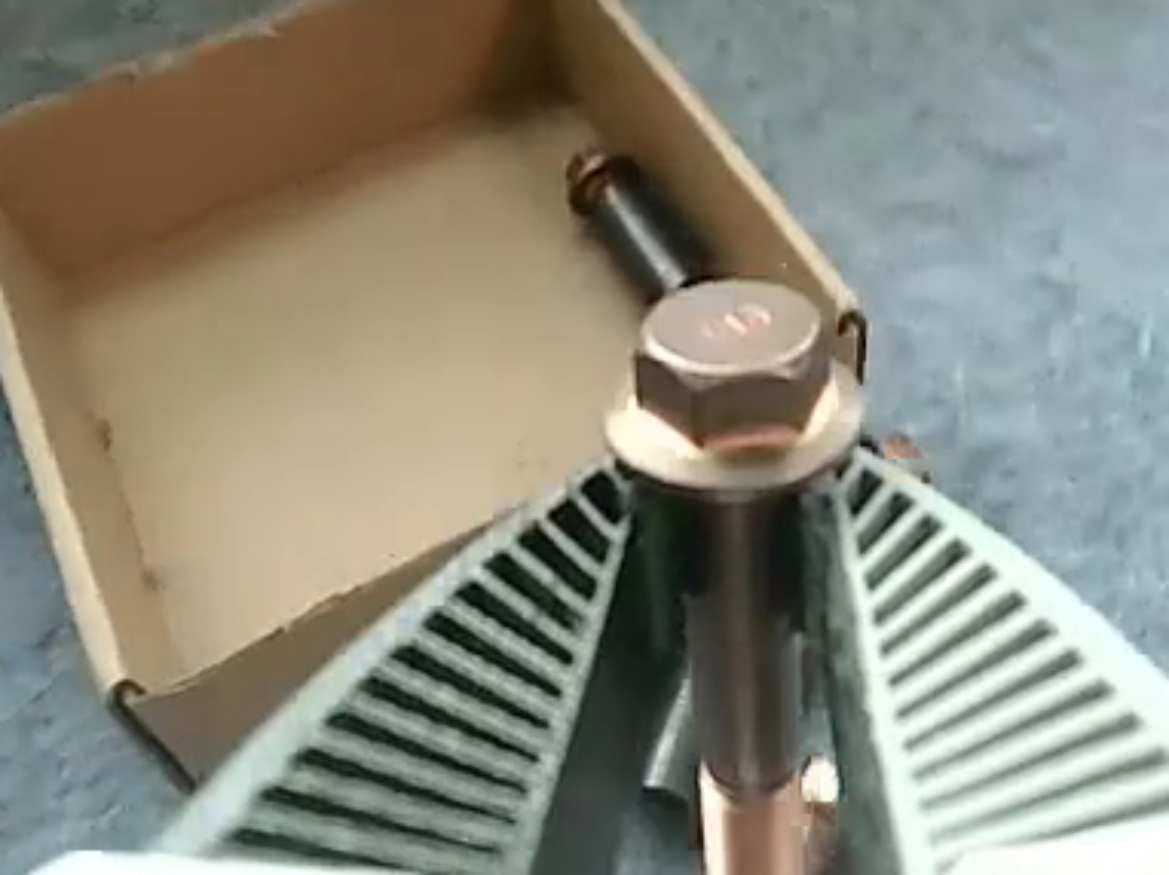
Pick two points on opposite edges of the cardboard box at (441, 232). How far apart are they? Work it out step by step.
Actual size: about 15.3 cm
Opposite edges: (34, 484), (685, 81)
Size in pixels = sqrt((685 - 34)^2 + (484 - 81)^2) = 766 px
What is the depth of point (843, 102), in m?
0.39
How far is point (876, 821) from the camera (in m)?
0.09
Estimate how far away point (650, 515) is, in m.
0.12
